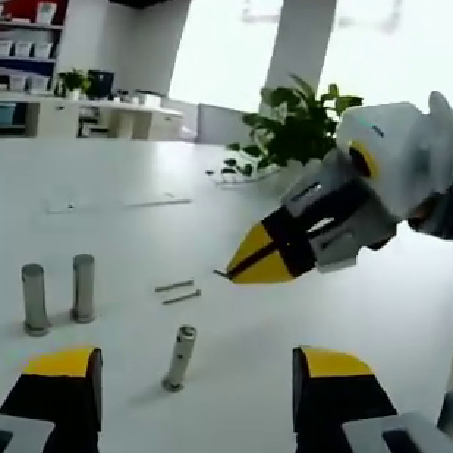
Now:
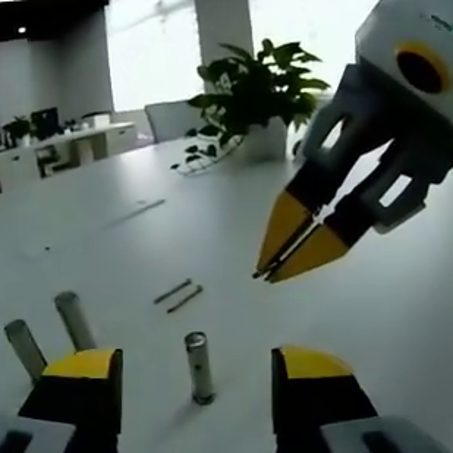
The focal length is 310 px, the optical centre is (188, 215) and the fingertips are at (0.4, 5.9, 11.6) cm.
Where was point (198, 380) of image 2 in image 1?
[174, 368]
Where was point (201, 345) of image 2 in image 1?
[191, 339]
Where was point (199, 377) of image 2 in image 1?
[177, 366]
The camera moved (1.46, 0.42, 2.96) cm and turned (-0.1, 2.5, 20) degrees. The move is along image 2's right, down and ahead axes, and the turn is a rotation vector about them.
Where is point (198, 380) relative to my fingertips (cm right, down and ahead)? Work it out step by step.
Match in image 1: (174, 368)
Lens distortion: too large to triangulate
Estimated depth ≈ 18.5 cm
Right of the camera ≈ 0.7 cm
Down from the camera ≈ 11.0 cm
From the fingertips = (right, down, depth) - fingertips = (0.7, 11.0, 18.5) - (0.4, 5.9, 11.6) = (0.3, 5.1, 6.9) cm
Between the fingers? no
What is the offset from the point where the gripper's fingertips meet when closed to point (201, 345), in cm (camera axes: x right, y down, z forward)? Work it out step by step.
Match in image 1: (191, 339)
Lens distortion: too large to triangulate
Estimated depth ≈ 17.5 cm
Right of the camera ≈ 0.8 cm
Down from the camera ≈ 7.8 cm
From the fingertips = (right, down, depth) - fingertips = (0.8, 7.8, 17.5) - (0.4, 5.9, 11.6) = (0.4, 1.9, 5.9) cm
Between the fingers? no
